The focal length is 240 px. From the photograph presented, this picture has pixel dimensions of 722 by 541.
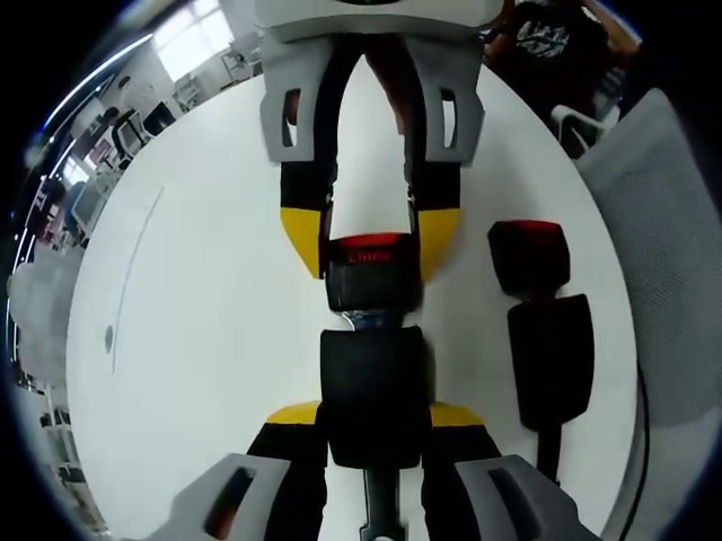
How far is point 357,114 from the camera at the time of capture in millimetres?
222

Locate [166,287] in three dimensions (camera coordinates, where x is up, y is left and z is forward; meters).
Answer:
(-0.001, 0.209, 0.176)

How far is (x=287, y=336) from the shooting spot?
5.74 inches

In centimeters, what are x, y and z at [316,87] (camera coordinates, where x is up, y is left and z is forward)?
(8.1, 2.3, 7.0)

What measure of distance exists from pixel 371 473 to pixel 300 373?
7.4cm

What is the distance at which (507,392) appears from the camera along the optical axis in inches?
4.63

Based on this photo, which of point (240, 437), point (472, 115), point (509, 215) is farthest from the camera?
point (509, 215)

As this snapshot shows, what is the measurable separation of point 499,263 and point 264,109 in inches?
5.91

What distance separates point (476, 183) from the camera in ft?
0.554

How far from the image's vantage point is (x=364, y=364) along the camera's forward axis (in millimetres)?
106

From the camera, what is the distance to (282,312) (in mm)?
151

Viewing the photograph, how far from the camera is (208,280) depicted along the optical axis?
0.170m

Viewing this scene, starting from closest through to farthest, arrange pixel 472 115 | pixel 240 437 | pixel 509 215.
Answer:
1. pixel 472 115
2. pixel 240 437
3. pixel 509 215

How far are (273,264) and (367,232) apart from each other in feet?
0.236

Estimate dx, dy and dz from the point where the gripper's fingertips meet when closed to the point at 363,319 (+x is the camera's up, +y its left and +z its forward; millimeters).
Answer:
(41, 8, 9)

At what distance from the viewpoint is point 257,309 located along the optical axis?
154 mm

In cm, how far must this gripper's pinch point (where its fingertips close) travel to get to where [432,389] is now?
3.2

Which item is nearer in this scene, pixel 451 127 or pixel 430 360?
pixel 430 360

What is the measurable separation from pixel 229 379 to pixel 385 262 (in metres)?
0.135

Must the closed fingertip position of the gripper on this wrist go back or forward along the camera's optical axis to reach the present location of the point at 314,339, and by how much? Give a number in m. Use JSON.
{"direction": "forward", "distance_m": 0.028}

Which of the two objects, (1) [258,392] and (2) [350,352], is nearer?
(2) [350,352]

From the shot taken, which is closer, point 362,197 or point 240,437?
point 240,437

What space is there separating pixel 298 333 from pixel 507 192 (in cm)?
19.2

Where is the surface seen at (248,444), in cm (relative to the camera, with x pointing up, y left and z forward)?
(-10.9, 8.5, 12.3)

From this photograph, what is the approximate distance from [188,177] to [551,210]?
42.8 centimetres

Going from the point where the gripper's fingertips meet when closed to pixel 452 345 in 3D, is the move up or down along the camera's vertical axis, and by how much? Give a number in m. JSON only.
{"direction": "up", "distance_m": 0.024}

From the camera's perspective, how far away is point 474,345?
130 millimetres
